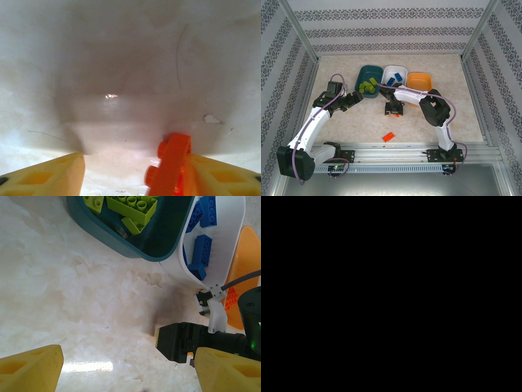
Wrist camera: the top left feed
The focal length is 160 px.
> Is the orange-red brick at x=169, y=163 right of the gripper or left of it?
Looks like right.
